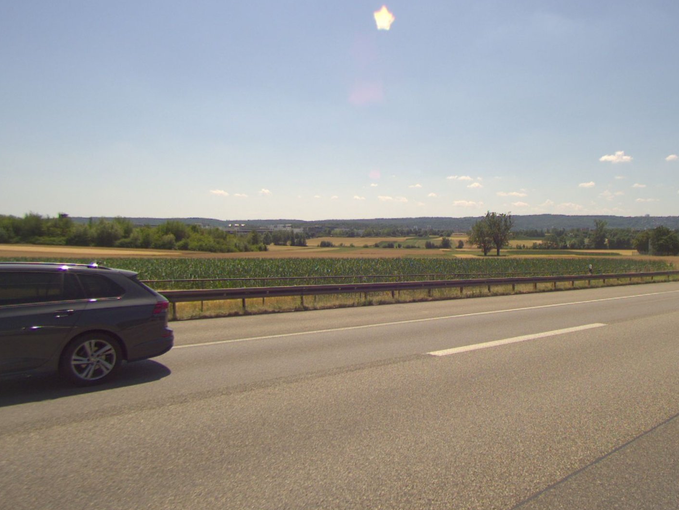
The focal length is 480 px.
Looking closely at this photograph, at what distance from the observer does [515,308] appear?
14.3m

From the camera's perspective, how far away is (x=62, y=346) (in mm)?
5855

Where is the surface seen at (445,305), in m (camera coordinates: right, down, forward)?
(3.52, 1.61, 15.62)

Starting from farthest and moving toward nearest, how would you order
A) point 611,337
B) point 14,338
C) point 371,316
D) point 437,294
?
point 437,294 > point 371,316 > point 611,337 > point 14,338

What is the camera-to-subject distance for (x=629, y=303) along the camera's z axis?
1564 cm

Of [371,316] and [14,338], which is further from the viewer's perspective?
[371,316]

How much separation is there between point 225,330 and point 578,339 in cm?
715

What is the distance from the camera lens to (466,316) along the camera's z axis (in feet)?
40.9

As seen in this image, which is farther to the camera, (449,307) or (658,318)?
(449,307)

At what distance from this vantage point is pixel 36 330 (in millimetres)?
5729

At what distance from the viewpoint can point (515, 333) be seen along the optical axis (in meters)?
9.43

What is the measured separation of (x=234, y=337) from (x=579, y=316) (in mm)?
8778

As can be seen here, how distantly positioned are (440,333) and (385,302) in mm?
7413

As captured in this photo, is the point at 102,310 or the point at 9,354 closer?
the point at 9,354

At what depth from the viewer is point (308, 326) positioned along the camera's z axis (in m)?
11.0

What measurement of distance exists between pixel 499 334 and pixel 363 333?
2750mm

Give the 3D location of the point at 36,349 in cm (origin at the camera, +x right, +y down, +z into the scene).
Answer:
(-339, 103, 572)

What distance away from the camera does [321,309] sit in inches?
581

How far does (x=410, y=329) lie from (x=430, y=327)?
47cm

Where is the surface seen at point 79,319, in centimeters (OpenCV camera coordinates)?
(-307, 74, 601)

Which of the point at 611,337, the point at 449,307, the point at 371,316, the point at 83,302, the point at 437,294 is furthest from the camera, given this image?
the point at 437,294

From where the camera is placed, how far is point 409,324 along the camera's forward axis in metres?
11.1

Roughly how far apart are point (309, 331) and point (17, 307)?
5585 mm
